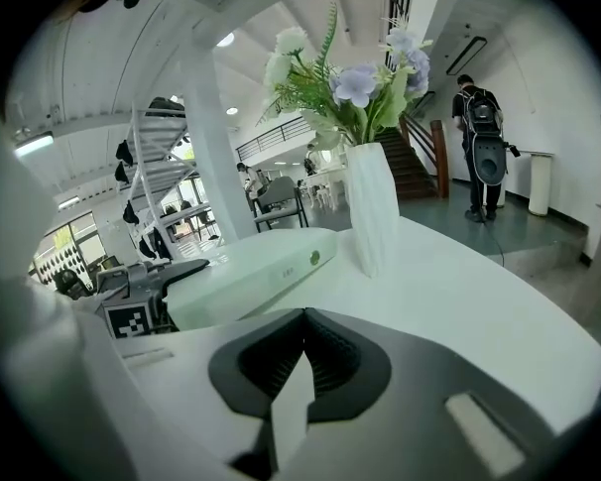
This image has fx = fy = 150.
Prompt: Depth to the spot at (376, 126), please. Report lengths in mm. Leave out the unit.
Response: 142

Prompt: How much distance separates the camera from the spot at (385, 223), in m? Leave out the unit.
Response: 0.193

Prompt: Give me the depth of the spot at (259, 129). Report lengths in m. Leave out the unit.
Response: 5.499

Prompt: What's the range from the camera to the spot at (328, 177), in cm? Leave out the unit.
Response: 254.5

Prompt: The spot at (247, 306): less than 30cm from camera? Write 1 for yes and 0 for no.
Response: 1

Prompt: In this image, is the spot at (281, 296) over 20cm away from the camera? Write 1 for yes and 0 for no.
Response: 1

